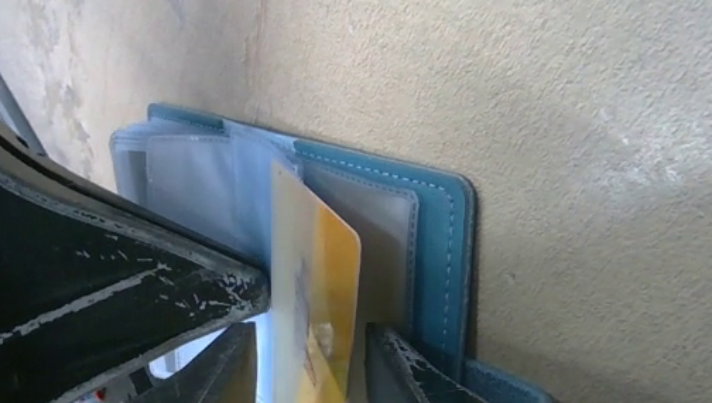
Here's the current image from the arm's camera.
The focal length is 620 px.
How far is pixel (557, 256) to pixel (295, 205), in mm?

In the real scene, pixel (557, 256) and pixel (295, 205) are separated by 72 mm, point to point.

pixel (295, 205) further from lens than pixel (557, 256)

Yep

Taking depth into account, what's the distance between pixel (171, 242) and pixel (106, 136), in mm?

distance from pixel (171, 242) to pixel (106, 136) is roughly 154 mm

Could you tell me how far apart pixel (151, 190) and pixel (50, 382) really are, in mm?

The estimated distance from pixel (50, 382) to pixel (151, 190) is 74 mm.

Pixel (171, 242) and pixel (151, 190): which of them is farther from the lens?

When pixel (171, 242) and pixel (151, 190) are compared by camera distance, the farther is pixel (151, 190).

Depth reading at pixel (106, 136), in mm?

In this image, the depth of pixel (106, 136) is roughly 295 mm.

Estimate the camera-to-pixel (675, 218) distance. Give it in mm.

Pixel (675, 218) has a depth from the camera of 95 mm.

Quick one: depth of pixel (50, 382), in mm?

Looking through the camera, pixel (50, 382) is about 154 mm away.

